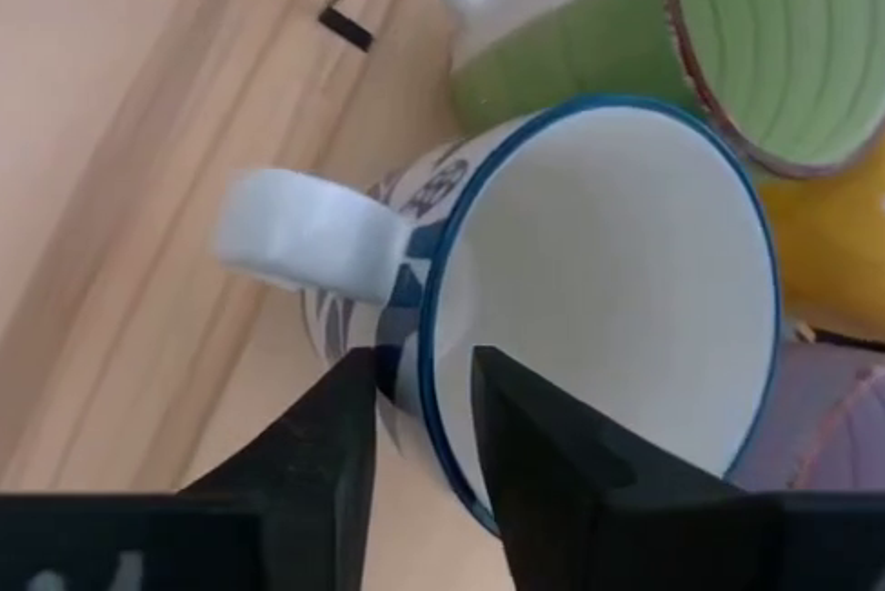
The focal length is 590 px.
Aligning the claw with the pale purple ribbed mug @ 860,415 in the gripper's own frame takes 11.2 centimetres to the right and 3.1 centimetres down.
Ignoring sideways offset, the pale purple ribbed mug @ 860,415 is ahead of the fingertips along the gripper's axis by 3.0 centimetres.
